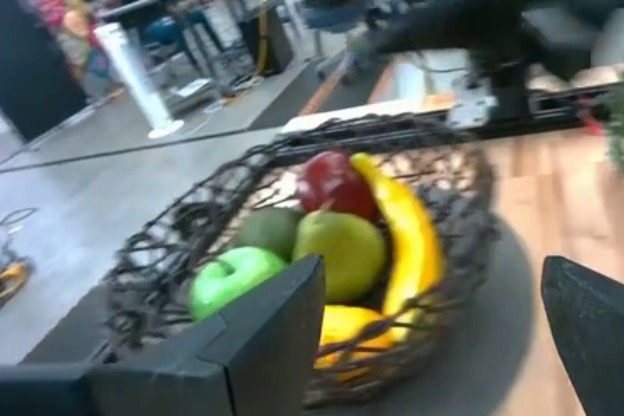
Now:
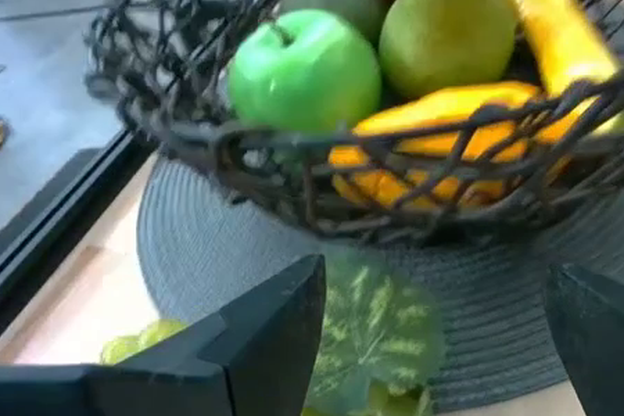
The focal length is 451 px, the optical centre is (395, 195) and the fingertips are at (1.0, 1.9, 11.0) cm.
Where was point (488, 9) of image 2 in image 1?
[359, 241]
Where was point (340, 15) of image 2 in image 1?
[267, 248]
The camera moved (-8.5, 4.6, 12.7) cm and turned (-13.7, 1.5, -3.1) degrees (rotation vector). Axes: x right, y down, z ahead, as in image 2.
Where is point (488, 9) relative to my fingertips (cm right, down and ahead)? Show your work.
Same point in image 1: (359, 241)
Lens distortion: small
Without the rotation = (359, 241) rotated by (13.7, -1.5, 3.1) degrees = (347, 130)
Shift in x = 347 - 488 = -141 px
Pixels from centre = 347 - 395 = -48 px
Depth = (focal length · move right - pixels from centre · move ahead) / shift = (451 · (-8.5) - (-48) · 12.7) / (-141) = (-3833.5 - (-609.6)) / (-141) = -3223.9 / (-141) = 22.9 cm
Right of the camera = (x - centre x) · depth / focal length = (488 - 395) · 22.9 / 451 = 4.7 cm
Down from the camera = (y - centre y) · depth / focal length = (9 - 195) · 22.9 / 451 = -9.4 cm
Offset = (right, down, depth) - fingertips = (4.7, -9.4, 22.9) - (1.0, 1.9, 11.0) = (3.7, -11.3, 11.9) cm
Between the fingers? no
